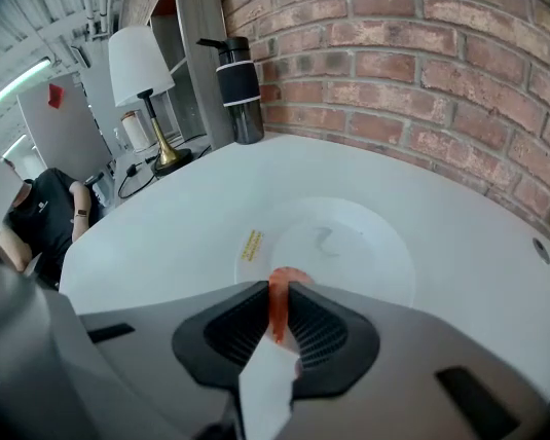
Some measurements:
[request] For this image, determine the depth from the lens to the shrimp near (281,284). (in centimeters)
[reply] 11.5
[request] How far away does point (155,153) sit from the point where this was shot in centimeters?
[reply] 53.2
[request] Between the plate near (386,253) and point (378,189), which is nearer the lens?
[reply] plate near (386,253)
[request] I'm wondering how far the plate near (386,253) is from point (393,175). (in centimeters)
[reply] 16.5
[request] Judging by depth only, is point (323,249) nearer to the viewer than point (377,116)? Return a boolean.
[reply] True
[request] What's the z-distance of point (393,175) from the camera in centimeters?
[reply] 20.9
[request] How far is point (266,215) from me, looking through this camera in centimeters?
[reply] 16.3
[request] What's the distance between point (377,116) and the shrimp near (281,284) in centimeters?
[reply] 32.0
